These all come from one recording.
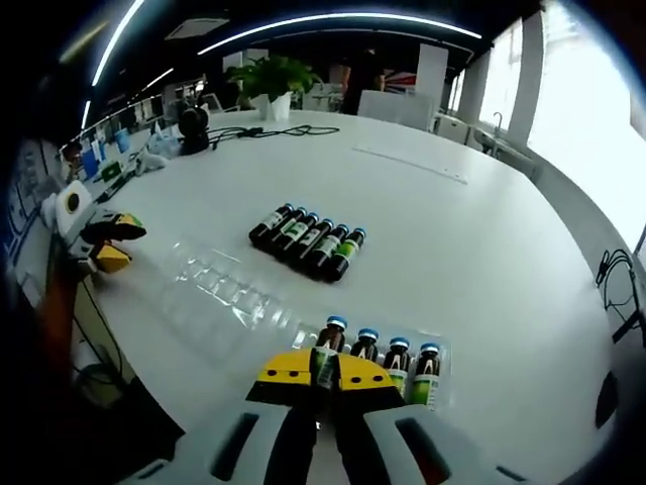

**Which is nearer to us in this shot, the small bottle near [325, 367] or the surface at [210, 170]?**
the small bottle near [325, 367]

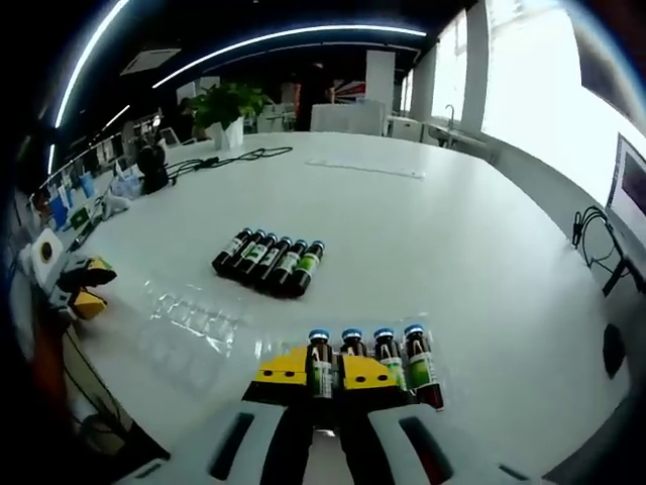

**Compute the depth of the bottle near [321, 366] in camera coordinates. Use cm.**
10.5 cm

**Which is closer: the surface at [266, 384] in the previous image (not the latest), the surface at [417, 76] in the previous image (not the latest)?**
the surface at [266, 384] in the previous image (not the latest)

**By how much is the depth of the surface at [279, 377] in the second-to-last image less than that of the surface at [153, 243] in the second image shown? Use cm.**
17.4 cm

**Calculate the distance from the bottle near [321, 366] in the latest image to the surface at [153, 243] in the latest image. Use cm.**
32.4 cm

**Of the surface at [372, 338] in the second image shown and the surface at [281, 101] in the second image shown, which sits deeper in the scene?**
the surface at [281, 101] in the second image shown

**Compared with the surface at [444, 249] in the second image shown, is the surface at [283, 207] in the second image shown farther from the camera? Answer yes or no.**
yes

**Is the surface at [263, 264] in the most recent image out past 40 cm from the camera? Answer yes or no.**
no

